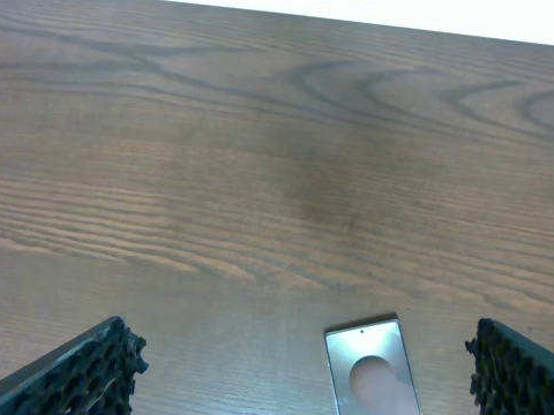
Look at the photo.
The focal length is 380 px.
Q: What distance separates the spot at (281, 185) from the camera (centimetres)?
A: around 42.7 cm
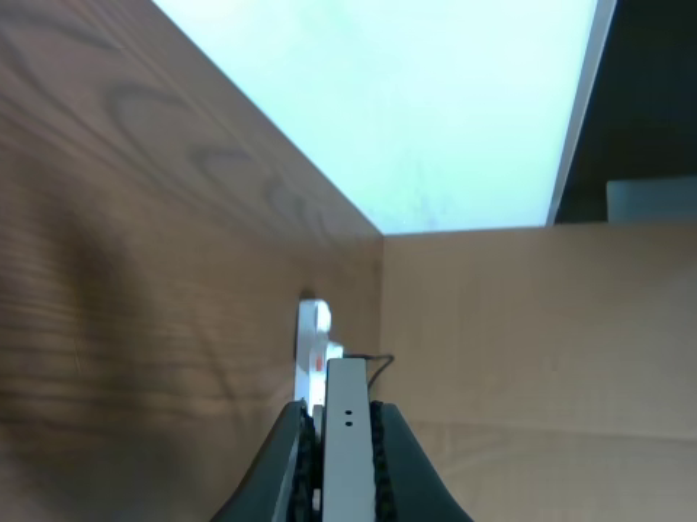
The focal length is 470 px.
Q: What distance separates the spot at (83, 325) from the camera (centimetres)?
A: around 32.4 cm
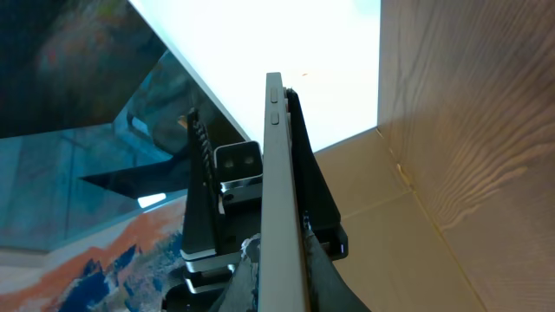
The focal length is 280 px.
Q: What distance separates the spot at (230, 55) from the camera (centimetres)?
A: around 51.0 cm
